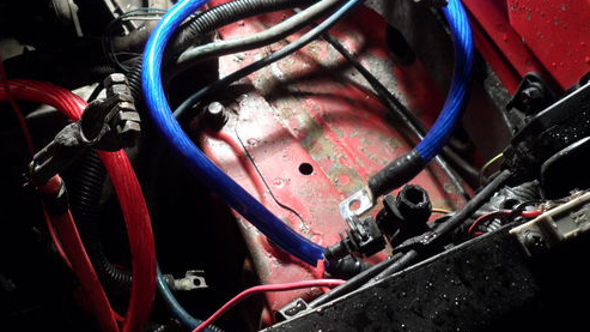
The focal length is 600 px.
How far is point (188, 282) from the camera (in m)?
0.681
